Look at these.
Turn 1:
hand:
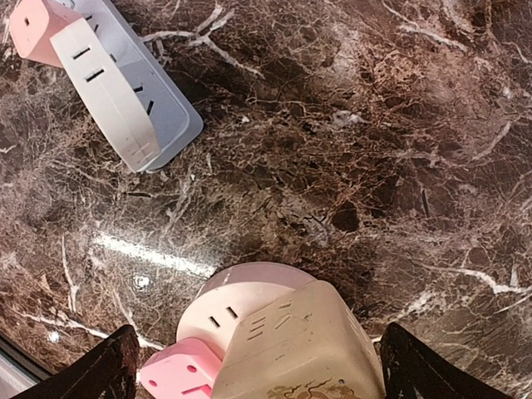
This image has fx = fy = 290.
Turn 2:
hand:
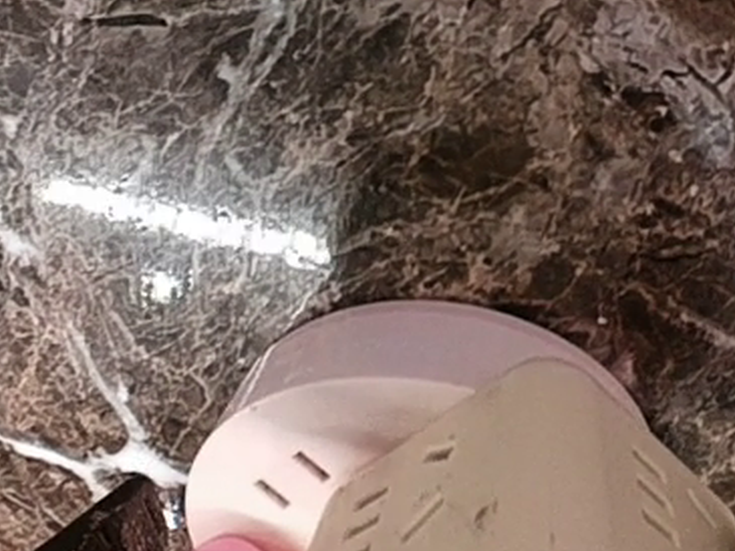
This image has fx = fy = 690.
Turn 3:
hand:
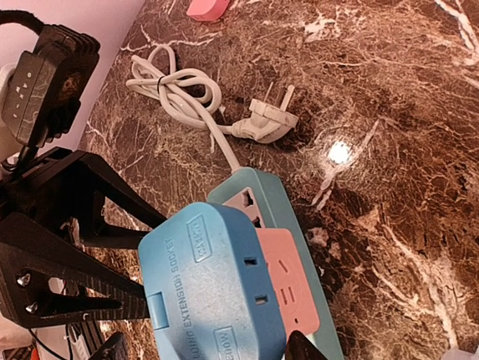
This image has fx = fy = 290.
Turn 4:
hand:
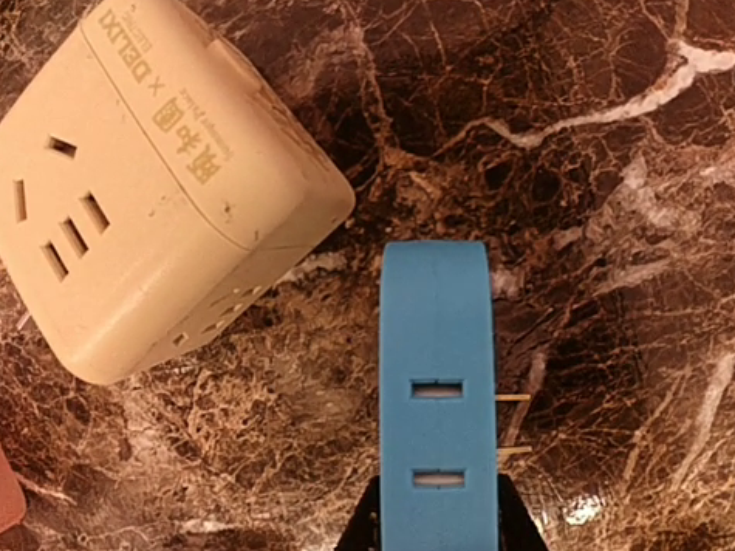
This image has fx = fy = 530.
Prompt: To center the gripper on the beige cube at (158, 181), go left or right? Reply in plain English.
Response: Left, I think.

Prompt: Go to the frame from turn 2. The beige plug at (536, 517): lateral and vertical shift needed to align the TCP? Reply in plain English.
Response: The move is 9 mm to the right and 23 mm up.

